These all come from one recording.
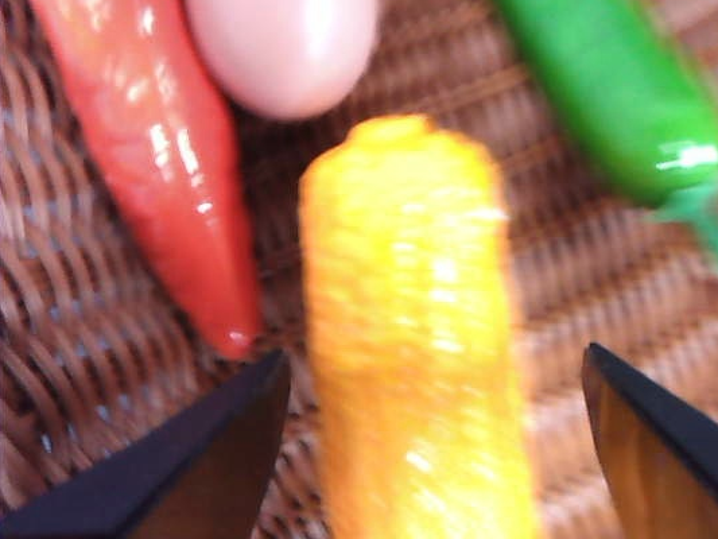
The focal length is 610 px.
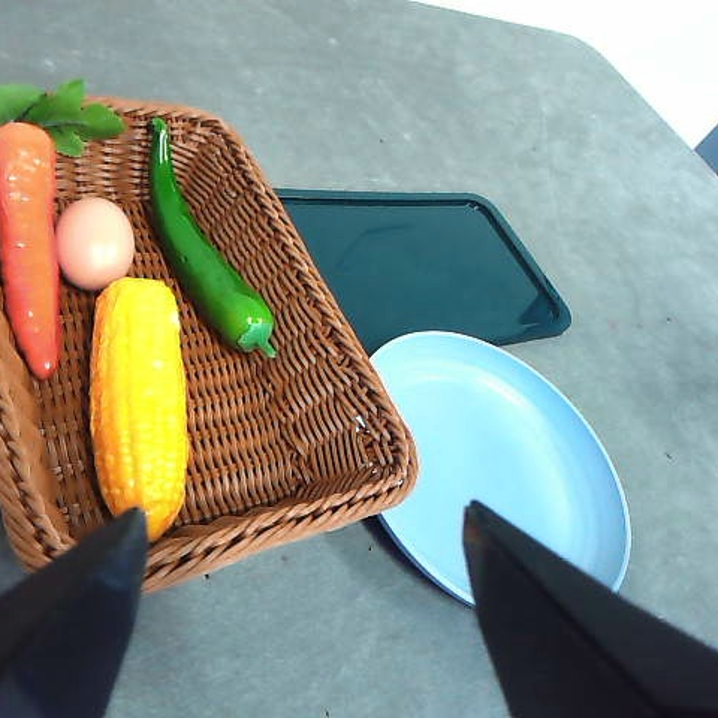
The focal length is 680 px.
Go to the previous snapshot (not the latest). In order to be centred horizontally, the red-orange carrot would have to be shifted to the right.
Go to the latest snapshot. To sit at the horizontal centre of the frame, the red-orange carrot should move right.
